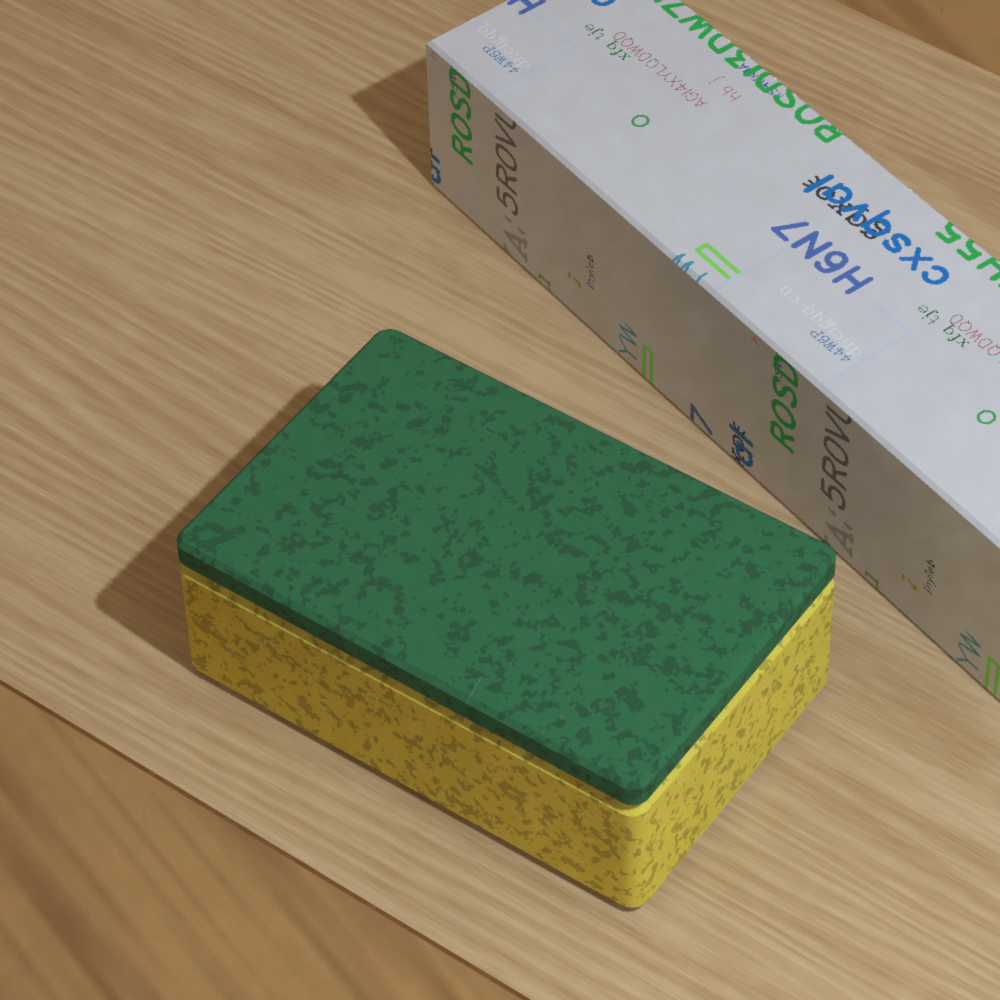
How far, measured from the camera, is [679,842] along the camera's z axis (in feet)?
2.110

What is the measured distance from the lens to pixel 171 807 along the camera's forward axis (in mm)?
662

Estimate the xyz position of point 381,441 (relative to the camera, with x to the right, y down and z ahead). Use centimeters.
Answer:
(-2.0, -1.0, 66.7)

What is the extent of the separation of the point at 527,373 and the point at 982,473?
10.5 cm

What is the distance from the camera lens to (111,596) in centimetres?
69.1

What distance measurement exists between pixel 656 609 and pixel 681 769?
28 millimetres

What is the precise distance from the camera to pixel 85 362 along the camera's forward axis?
2.392ft

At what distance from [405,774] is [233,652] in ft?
0.121

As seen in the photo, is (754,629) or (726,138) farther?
(726,138)

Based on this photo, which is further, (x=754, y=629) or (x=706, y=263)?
(x=706, y=263)

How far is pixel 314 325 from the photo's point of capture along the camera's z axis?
0.734 meters

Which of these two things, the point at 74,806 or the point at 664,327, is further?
the point at 664,327

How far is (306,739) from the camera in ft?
2.194

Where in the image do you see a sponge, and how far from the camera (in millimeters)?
(509, 612), 641 millimeters

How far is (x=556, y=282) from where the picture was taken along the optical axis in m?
0.734

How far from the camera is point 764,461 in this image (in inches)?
27.53

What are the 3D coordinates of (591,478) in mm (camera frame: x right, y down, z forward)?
(16, -4, 660)

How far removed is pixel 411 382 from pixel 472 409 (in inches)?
0.49
